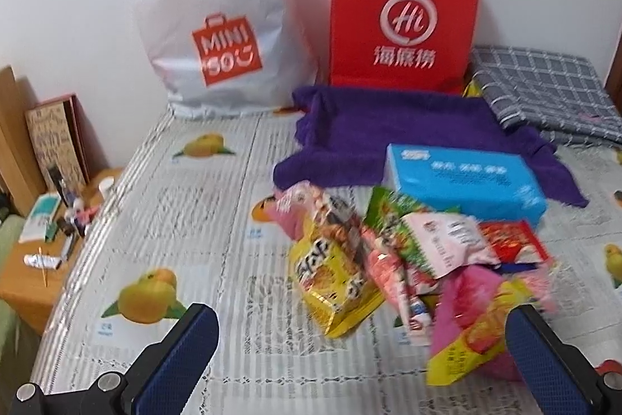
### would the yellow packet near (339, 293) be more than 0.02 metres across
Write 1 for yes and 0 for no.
1

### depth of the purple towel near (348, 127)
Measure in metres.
Close to 0.484 metres.

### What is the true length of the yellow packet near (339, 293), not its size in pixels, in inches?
I'd guess 3.2 inches.

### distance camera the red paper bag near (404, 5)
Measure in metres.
Its depth is about 0.446 metres.

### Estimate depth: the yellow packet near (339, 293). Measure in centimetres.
I'd estimate 24.6 centimetres.

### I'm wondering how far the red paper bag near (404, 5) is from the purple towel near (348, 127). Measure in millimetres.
204 millimetres

